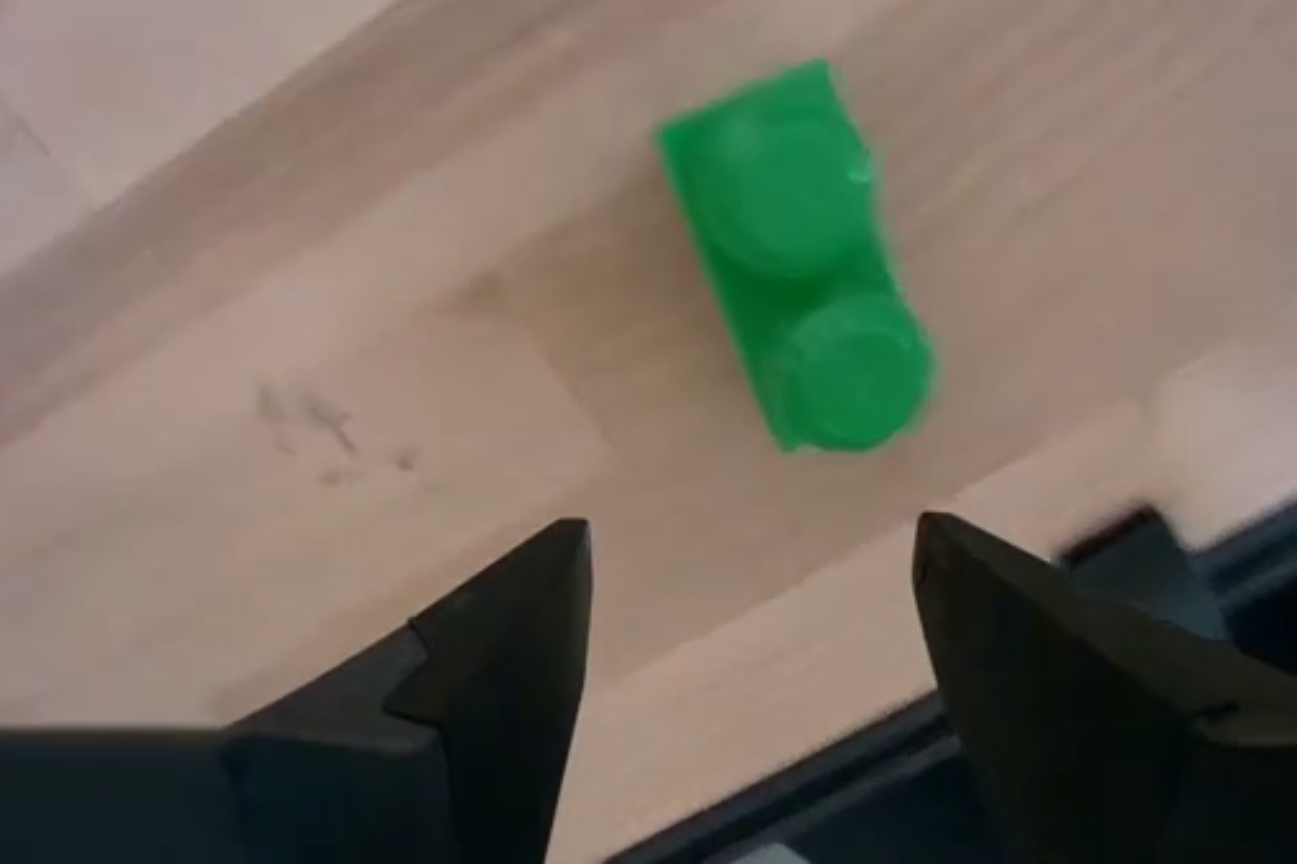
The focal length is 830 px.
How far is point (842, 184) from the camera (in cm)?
12.7
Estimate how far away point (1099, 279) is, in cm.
17.4
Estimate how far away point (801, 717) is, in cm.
20.9
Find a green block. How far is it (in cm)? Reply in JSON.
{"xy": [768, 159], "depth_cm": 12.3}
